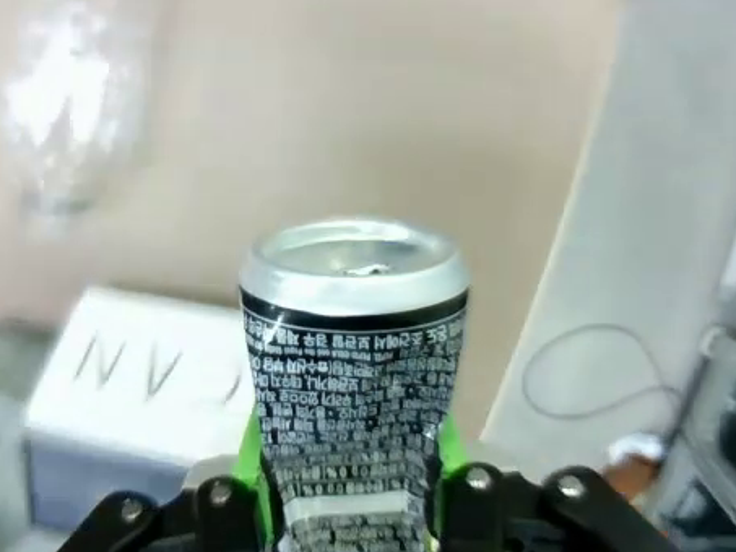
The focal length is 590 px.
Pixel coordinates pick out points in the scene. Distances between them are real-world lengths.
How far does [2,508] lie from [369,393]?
431mm

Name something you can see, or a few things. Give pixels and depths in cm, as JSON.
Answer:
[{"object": "dark can", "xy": [355, 401], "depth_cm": 11.3}]

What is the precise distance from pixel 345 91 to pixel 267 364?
0.255 meters

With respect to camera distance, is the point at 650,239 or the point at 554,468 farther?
the point at 554,468

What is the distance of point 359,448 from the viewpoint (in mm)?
116

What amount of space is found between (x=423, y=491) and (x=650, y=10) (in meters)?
1.354

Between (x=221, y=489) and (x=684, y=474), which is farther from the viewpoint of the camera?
(x=684, y=474)

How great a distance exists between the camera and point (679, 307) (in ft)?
4.399

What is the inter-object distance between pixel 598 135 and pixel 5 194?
1.178 meters

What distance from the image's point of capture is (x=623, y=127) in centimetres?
121.2

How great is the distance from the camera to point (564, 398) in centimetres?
139.7

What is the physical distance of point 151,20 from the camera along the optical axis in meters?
0.313

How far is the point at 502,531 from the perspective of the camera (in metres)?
0.097

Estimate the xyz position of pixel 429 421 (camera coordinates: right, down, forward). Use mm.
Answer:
(13, 29, 118)

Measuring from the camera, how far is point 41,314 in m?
0.367

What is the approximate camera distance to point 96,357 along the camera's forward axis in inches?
12.13

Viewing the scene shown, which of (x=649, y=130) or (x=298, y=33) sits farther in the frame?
(x=649, y=130)

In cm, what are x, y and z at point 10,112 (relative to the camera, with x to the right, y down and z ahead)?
(-22.7, -10.6, 32.3)
